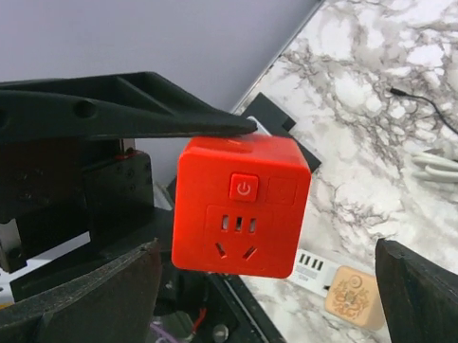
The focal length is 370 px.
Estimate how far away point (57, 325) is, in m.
0.080
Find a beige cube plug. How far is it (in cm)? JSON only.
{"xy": [352, 298], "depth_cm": 40.8}
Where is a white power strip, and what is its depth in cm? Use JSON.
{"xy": [314, 272], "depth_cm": 51.3}
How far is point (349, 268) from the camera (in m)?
0.424
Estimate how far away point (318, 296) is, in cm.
53.0
